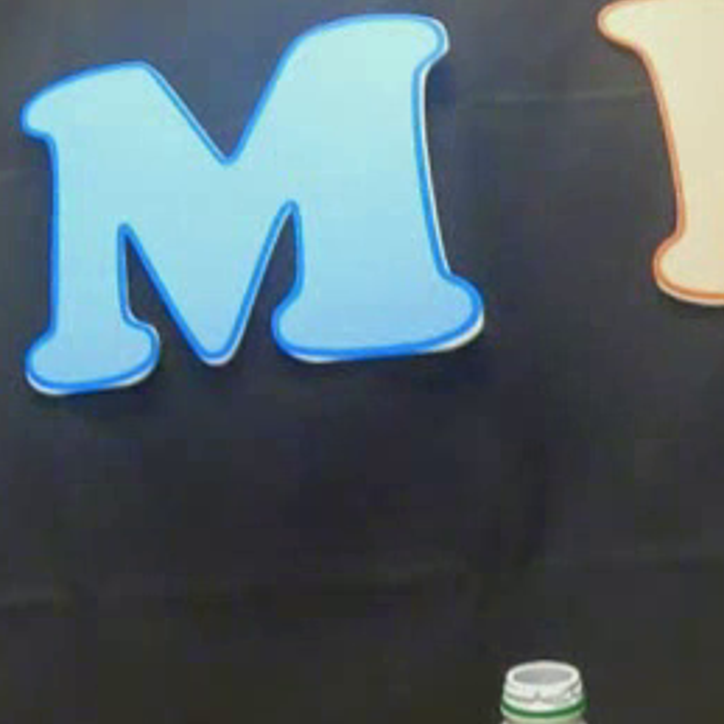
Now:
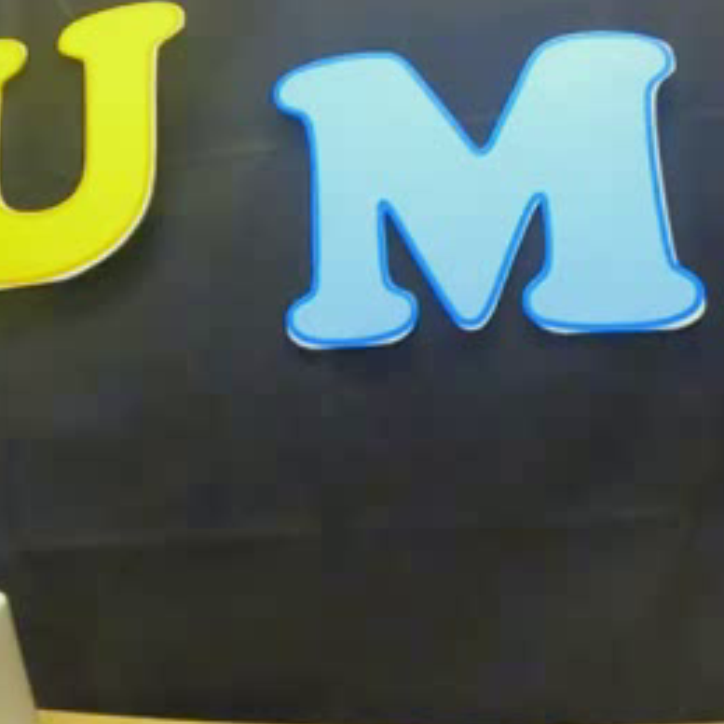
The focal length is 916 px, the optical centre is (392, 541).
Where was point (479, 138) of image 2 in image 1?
[227, 146]
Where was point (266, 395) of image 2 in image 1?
[12, 445]
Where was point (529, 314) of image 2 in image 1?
[279, 342]
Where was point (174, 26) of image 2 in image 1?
out of view
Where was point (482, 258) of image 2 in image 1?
[227, 281]
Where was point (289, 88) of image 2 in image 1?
[36, 109]
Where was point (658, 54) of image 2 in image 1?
[429, 35]
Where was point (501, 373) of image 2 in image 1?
[256, 411]
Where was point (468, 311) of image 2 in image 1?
[212, 343]
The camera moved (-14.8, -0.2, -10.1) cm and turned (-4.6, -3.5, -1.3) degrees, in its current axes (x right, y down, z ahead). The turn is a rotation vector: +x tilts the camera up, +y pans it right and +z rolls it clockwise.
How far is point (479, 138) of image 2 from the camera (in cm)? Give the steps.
In image 1: (227, 146)
Lens distortion: too large to triangulate
Depth by eye ≈ 69.2 cm
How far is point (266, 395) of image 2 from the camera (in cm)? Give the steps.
In image 1: (12, 445)
Lens distortion: too large to triangulate
Depth by eye ≈ 76.3 cm
